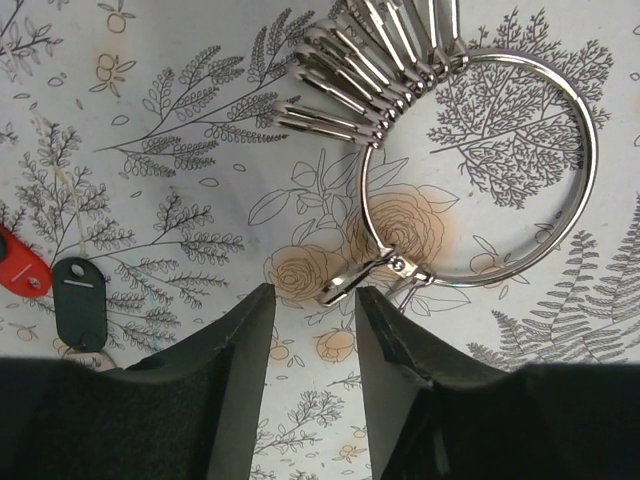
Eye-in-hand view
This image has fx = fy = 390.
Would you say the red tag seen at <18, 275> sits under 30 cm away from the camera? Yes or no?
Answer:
yes
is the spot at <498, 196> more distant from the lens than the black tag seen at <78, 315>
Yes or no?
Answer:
no
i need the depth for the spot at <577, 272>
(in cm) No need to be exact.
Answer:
approximately 15 cm
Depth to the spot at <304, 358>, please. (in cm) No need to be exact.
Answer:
approximately 18 cm
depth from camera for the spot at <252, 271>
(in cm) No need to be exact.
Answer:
approximately 16 cm
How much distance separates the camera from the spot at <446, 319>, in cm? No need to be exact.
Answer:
approximately 17 cm
